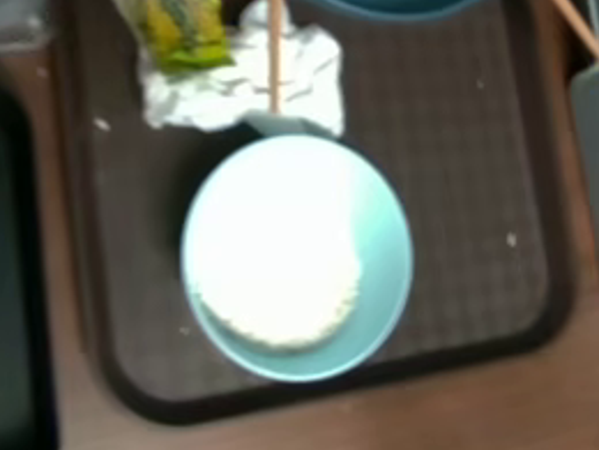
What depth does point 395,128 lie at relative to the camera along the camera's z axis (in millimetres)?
447

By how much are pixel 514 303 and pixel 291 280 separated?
0.153 m

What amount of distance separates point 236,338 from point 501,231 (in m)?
0.186

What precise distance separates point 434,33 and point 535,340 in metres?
0.200

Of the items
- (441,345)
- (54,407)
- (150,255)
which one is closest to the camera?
(54,407)

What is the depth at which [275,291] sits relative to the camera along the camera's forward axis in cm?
39.9

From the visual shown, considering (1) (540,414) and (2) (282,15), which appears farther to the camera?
(1) (540,414)

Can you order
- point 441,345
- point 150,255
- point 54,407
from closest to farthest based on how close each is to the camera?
point 54,407 → point 150,255 → point 441,345

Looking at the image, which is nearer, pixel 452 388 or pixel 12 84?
pixel 12 84

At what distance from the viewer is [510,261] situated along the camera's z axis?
468 mm

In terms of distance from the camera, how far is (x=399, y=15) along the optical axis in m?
0.401

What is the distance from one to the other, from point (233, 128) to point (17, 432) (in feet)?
0.615

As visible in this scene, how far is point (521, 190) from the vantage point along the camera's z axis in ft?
1.557

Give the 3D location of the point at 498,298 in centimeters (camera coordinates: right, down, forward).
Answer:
(12.2, 4.5, 46.3)

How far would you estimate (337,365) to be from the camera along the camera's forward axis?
37.8cm

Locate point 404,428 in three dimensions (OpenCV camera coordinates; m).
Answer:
(0.060, 0.115, 0.435)

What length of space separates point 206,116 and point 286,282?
3.83 inches

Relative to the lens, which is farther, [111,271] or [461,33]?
[461,33]

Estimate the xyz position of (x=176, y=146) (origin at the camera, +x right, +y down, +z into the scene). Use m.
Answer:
(-0.066, -0.042, 0.398)

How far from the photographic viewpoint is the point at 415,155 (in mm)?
450

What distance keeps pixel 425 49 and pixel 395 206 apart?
121mm

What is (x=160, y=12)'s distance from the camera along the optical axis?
0.384m

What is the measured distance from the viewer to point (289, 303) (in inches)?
15.74
